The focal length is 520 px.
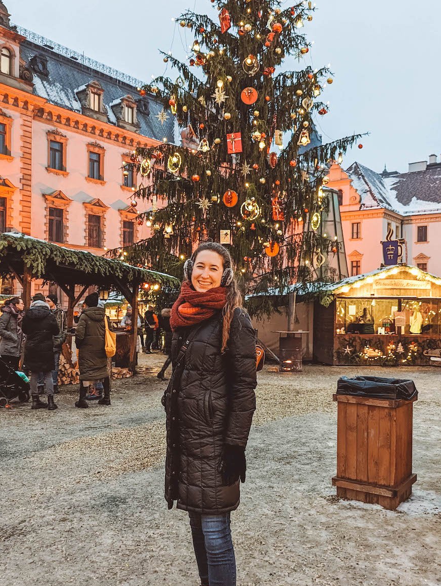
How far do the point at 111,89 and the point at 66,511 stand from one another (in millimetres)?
35933

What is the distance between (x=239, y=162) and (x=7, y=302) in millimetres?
7493

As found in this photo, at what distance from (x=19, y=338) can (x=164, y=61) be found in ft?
28.8

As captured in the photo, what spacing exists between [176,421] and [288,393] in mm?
9313

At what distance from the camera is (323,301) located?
57.4 ft

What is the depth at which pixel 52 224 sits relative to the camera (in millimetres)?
30803

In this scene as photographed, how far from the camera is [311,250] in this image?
1573 centimetres

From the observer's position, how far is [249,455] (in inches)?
254

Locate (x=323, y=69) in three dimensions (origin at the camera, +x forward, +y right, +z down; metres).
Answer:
(15.21, 3.03, -6.51)

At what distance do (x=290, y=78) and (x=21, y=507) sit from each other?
13.9m

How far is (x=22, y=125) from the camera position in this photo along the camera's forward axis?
2876 centimetres

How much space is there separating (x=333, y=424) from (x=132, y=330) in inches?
317

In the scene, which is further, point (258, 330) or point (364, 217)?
point (364, 217)

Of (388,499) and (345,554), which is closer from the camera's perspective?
(345,554)

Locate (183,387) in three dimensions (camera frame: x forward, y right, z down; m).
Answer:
(2.67, -0.19, 0.49)

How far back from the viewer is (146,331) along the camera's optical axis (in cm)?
2218

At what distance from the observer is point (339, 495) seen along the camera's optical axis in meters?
4.89

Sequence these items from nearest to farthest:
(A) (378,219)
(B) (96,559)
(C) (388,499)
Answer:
(B) (96,559), (C) (388,499), (A) (378,219)

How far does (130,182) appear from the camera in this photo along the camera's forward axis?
3528 cm

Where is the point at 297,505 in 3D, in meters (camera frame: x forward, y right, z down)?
(4.72, 0.71, 1.96)

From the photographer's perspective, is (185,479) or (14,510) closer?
(185,479)

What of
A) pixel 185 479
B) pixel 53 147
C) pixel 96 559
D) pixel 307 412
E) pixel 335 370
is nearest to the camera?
pixel 185 479

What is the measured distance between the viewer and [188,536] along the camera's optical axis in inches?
158
